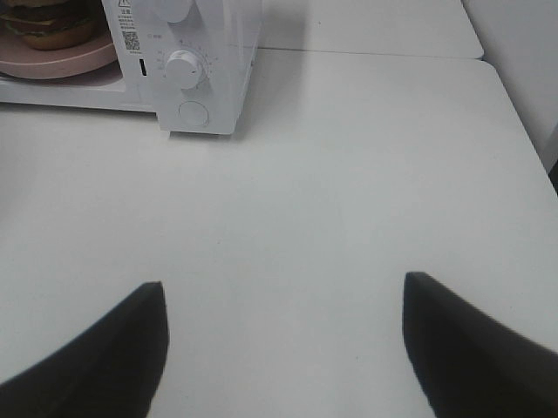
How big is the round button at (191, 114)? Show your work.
Real size ≈ 3.3 cm
Edge pixels: (180, 114), (207, 114)
Size in the image = 207 - 180 = 27 px
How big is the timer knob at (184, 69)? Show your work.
Real size ≈ 3.6 cm
Edge pixels: (175, 82), (196, 55)
Size in the image = √((196 - 175)² + (82 - 55)²) = 34 px
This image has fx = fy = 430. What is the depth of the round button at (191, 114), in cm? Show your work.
Distance from the camera = focal length × real size / size in the image = 430 × 3.3 / 27 = 52.6 cm
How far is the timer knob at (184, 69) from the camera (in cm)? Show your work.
Distance from the camera = focal length × real size / size in the image = 430 × 3.6 / 34 = 45.5 cm
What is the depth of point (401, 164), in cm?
52.4
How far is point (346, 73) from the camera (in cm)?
66.1
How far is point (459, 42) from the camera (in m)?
0.731
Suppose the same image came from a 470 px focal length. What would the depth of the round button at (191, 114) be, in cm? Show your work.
Distance from the camera = focal length × real size / size in the image = 470 × 3.3 / 27 = 57.4 cm
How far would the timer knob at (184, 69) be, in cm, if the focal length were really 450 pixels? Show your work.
Distance from the camera = focal length × real size / size in the image = 450 × 3.6 / 34 = 47.6 cm
